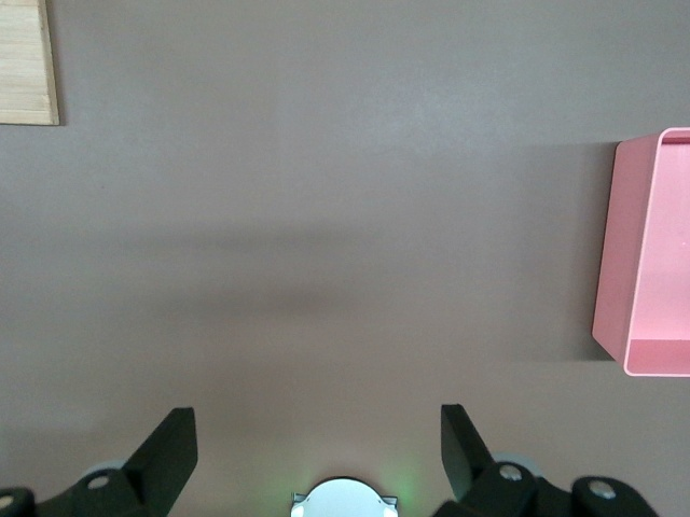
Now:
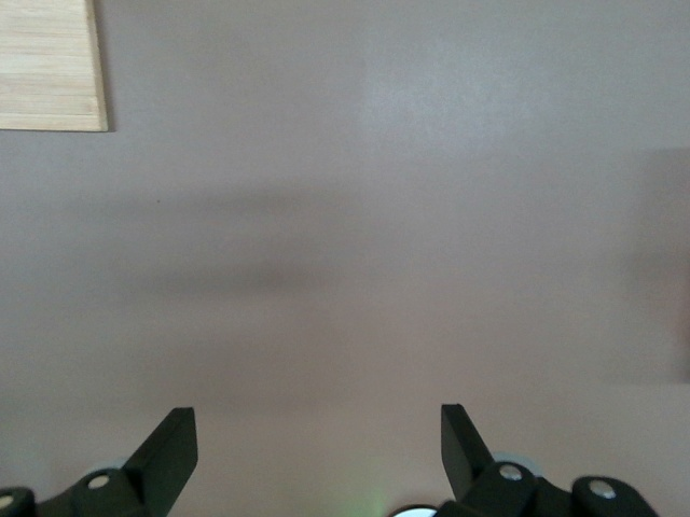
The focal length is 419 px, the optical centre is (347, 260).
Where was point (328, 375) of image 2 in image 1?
[253, 348]
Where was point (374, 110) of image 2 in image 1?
[287, 109]
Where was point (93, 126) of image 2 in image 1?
[44, 120]
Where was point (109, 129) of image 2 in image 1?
[60, 123]
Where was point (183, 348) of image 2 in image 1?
[124, 321]
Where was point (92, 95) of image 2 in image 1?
[44, 93]
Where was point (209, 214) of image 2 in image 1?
[147, 199]
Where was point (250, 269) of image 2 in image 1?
[183, 249]
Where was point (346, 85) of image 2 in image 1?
[262, 88]
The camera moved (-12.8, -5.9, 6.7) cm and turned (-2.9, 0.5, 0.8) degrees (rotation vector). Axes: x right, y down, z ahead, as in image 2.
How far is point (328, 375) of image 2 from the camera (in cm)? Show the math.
In image 1: (253, 348)
Lens distortion: small
Corrected for the turn = (253, 348) rotated by (2.9, -0.5, -0.8) degrees = (251, 328)
Parallax in x = 251 - 328 = -77 px
Pixels from centre = 251 - 347 = -96 px
Depth = (focal length × move right - pixels from centre × move ahead) / parallax = (419 × (-12.8) - (-96) × 6.7) / (-77) = (-5363.2 - (-643.2)) / (-77) = -4720 / (-77) = 61.3 cm
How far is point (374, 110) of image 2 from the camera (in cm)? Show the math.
In image 1: (287, 109)
Lens distortion: small
Corrected for the turn = (287, 109) rotated by (2.9, -0.5, -0.8) degrees = (280, 85)
Parallax in x = 280 - 374 = -94 px
Pixels from centre = 280 - 347 = -67 px
Depth = (focal length × move right - pixels from centre × move ahead) / parallax = (419 × (-12.8) - (-67) × 6.7) / (-94) = (-5363.2 - (-448.9)) / (-94) = -4914.3 / (-94) = 52.3 cm
